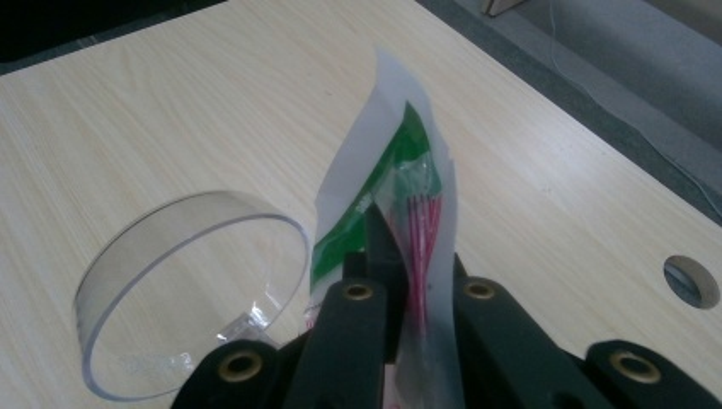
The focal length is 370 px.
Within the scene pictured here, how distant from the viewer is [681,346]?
0.961ft

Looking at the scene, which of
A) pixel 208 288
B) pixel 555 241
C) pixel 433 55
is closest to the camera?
pixel 208 288

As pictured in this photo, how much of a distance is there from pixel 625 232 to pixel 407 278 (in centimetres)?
35.0

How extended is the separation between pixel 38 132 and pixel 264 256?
231 mm

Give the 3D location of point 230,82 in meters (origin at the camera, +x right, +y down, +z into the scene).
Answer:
(-0.131, -0.123, 0.373)

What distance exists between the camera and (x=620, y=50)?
146.3cm

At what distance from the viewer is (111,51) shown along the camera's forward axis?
374 mm

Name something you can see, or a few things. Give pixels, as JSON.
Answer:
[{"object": "clear round plastic container", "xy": [186, 282]}]

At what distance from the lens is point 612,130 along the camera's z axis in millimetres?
1239

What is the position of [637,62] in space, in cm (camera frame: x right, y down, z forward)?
(108.9, -55.7, 144.0)

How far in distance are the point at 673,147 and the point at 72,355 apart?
161.8 cm

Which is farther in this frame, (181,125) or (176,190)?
(181,125)

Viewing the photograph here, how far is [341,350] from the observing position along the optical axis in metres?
0.056

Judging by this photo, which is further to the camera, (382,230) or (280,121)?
(280,121)

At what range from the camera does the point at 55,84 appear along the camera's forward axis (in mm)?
345

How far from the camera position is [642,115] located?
1295 mm

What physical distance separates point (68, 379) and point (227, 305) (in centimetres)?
10.2

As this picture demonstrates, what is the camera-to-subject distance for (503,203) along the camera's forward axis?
33.9 cm
